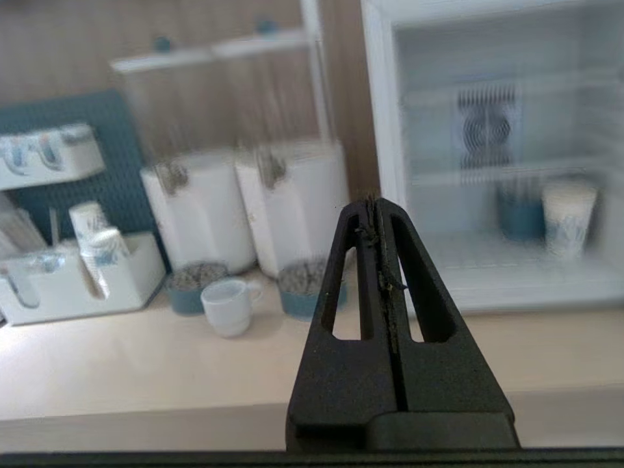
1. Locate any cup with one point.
(225, 307)
